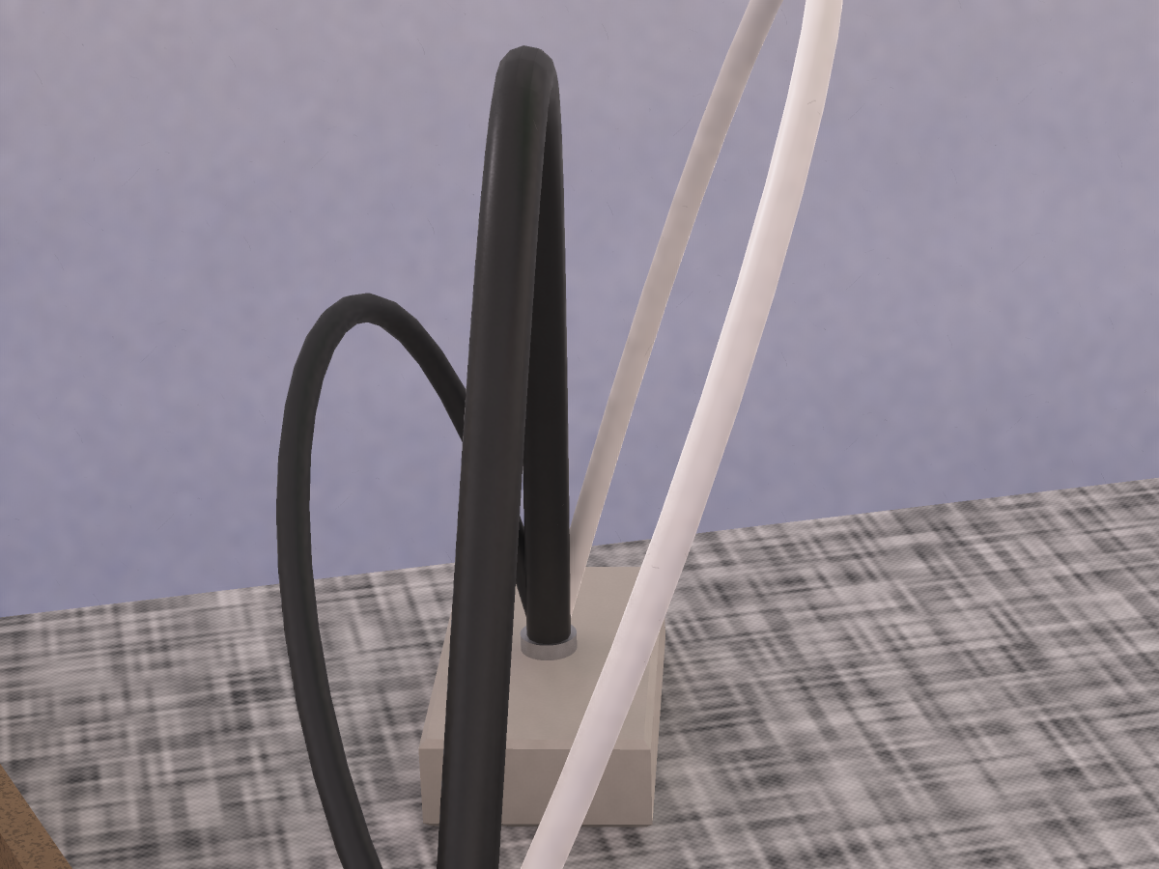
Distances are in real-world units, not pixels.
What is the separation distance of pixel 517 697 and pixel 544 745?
1.09 inches

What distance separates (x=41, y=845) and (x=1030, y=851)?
11.03 inches

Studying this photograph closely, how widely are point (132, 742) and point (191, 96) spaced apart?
1.276 ft

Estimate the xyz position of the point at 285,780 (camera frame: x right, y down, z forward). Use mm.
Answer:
(-87, 103, 781)

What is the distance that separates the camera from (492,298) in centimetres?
55.5

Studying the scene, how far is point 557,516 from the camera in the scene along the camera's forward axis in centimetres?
76.0

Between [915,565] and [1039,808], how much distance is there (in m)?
0.163

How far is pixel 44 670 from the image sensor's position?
85.1cm

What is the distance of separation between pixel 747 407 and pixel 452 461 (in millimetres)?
140

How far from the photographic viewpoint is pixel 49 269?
3.698 ft

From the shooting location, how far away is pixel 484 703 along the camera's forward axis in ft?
1.776

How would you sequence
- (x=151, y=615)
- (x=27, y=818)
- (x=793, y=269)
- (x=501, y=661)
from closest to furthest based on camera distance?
1. (x=501, y=661)
2. (x=27, y=818)
3. (x=151, y=615)
4. (x=793, y=269)

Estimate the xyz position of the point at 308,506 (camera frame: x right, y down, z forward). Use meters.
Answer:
(-0.062, 0.016, 0.601)

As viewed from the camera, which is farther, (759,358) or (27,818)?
(759,358)

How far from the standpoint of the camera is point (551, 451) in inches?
29.33

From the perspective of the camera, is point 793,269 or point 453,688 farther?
point 793,269

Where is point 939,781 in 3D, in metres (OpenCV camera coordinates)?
(0.105, 0.101, 0.769)

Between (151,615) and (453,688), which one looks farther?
(151,615)

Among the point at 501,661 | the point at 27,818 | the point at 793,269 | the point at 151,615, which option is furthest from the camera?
the point at 793,269

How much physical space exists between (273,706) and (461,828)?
29.2cm

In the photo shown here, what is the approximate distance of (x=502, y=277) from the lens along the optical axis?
21.91 inches

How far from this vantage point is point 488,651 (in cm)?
54.2

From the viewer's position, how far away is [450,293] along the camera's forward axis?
1.170 metres
